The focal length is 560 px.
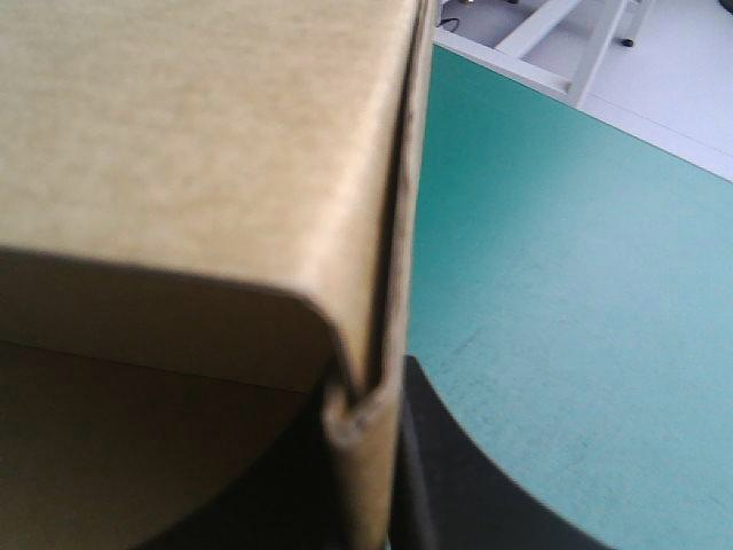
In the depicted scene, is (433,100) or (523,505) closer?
(523,505)

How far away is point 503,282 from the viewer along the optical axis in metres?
0.373

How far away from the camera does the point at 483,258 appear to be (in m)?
0.387

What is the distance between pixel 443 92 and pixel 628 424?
342 mm

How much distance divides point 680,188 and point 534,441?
0.963 feet

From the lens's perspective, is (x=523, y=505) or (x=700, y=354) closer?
(x=523, y=505)

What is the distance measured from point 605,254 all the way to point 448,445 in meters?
0.359

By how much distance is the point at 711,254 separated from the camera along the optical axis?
419mm

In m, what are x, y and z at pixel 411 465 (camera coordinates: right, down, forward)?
(0.007, 0.030, 0.079)

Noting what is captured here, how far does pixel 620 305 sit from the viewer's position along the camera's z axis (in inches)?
14.63

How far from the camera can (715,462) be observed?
0.984 ft

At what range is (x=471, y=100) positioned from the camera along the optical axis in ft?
1.751

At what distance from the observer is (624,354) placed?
13.48 inches

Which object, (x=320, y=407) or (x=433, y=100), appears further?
(x=433, y=100)

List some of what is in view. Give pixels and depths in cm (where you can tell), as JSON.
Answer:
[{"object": "box", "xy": [173, 138]}, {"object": "counter", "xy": [573, 288], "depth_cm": 37.8}]

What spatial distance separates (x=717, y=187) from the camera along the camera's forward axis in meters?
0.485

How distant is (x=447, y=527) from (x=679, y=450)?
0.296 metres

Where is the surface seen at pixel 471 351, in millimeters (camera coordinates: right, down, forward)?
(62, 60, 330)
